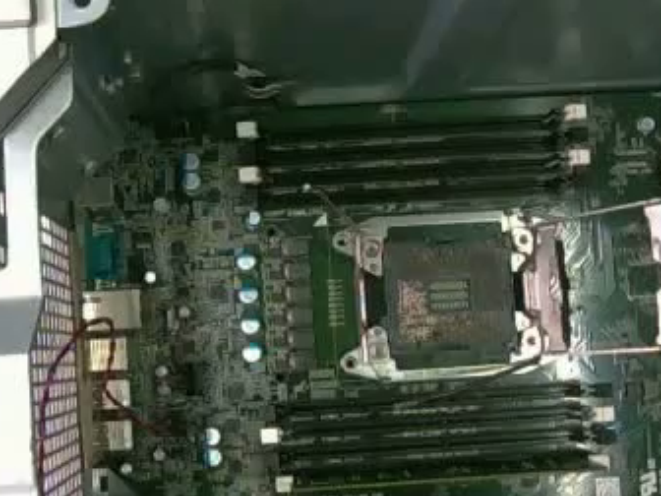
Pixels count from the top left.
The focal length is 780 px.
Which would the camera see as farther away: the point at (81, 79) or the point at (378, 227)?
The point at (378, 227)

